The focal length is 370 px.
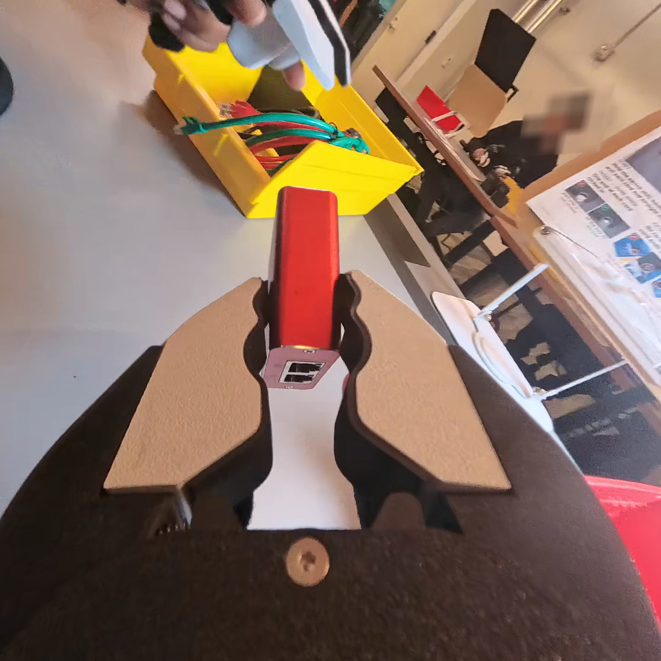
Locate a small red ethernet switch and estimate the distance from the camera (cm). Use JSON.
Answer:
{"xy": [305, 247], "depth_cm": 12.8}

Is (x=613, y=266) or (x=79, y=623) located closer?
(x=79, y=623)

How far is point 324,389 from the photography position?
0.943 ft

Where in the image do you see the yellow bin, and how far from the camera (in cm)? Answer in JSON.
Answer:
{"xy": [343, 171], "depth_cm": 36.3}

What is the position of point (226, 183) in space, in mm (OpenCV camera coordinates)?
(-102, -143, 336)

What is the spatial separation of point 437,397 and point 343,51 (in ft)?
0.880

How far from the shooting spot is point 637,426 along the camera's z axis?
56.47 inches

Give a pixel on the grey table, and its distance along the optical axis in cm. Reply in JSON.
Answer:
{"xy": [61, 247], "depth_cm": 20.1}

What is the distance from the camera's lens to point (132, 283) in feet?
0.725

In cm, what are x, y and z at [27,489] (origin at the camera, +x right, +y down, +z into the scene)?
(-5.2, 2.6, 6.0)

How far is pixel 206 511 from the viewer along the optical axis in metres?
0.059

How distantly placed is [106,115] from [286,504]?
33.7 centimetres

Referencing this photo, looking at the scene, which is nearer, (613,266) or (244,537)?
(244,537)

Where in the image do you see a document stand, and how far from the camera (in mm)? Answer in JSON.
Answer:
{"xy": [649, 247], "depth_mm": 429}

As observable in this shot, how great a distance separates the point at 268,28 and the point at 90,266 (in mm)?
182

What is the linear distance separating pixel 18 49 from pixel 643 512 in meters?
0.688

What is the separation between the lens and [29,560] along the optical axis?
5.3cm

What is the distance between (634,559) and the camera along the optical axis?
1.261 feet

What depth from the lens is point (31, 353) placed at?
16.5 cm

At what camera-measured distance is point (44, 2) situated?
1.023ft
